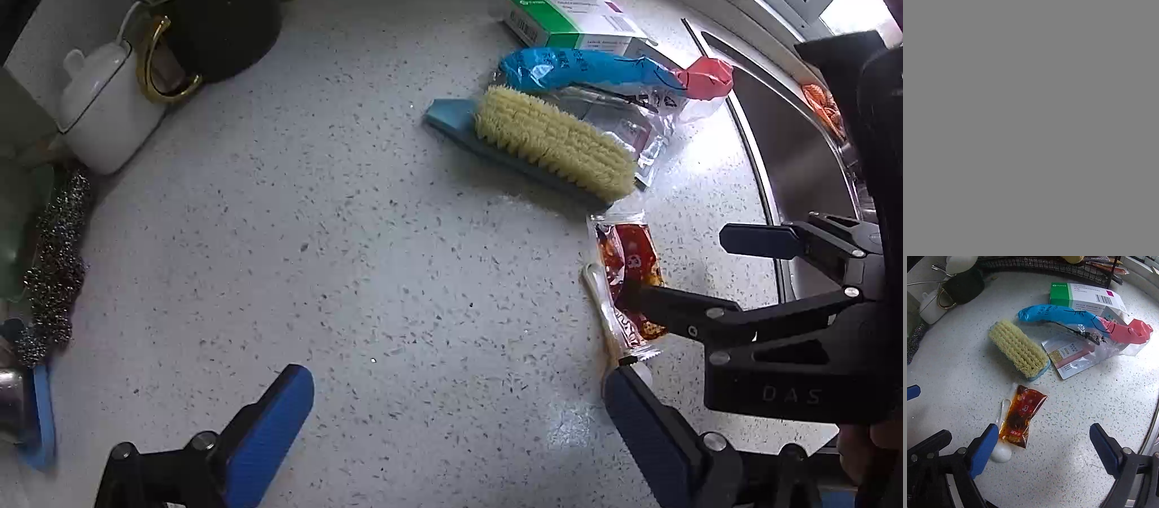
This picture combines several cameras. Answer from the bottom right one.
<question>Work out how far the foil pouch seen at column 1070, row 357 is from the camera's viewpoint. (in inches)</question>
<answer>5.6 in</answer>
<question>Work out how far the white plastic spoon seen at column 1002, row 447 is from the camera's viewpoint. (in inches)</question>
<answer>5.2 in</answer>
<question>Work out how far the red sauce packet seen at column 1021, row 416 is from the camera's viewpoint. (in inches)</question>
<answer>5.3 in</answer>
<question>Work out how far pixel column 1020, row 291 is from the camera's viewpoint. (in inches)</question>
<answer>7.5 in</answer>
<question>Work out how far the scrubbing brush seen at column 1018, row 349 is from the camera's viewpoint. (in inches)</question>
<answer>5.2 in</answer>
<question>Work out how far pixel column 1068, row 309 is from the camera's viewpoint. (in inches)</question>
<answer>4.7 in</answer>
